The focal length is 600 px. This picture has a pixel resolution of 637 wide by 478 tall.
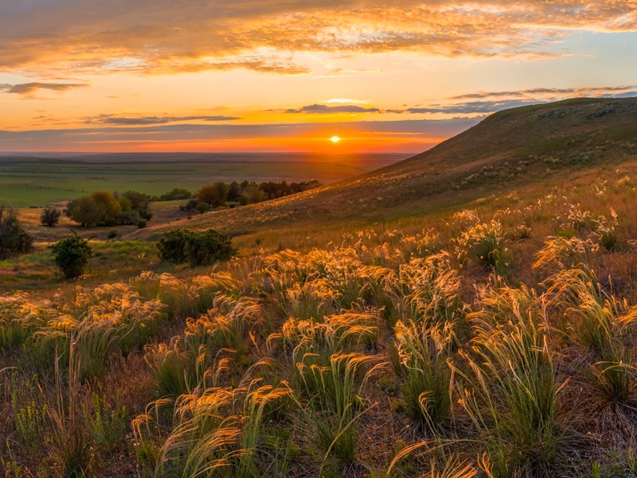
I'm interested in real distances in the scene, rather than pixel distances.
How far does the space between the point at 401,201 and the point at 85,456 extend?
133ft

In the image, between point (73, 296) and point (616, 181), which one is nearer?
point (73, 296)

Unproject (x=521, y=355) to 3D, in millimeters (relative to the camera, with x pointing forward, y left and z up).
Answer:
(3991, -1401, -804)

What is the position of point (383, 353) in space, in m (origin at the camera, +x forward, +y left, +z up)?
(5.44, -0.61, -1.07)

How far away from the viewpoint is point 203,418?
4.04 metres

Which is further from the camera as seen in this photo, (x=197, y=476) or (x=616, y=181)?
(x=616, y=181)

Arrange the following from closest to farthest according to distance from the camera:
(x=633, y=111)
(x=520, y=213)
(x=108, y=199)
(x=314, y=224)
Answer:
(x=520, y=213) < (x=314, y=224) < (x=633, y=111) < (x=108, y=199)

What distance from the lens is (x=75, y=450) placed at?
173 inches

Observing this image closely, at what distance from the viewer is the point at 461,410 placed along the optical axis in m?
4.16

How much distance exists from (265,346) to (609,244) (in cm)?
535

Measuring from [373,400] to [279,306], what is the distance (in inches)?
164

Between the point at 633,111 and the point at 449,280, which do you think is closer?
the point at 449,280

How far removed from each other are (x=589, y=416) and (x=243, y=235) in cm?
3813

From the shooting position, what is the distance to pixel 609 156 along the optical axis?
144ft

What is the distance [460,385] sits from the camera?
13.9 ft

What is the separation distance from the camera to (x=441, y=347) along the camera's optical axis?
4318 millimetres

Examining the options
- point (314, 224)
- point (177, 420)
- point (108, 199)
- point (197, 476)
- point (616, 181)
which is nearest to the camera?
point (197, 476)

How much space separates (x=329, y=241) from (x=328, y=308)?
13.7 metres

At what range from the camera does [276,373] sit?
5391 mm

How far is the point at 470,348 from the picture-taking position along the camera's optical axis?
200 inches

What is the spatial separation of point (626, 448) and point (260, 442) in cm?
240

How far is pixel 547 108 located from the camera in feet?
248

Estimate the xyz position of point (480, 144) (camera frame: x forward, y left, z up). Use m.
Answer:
(68.19, -18.61, 10.62)
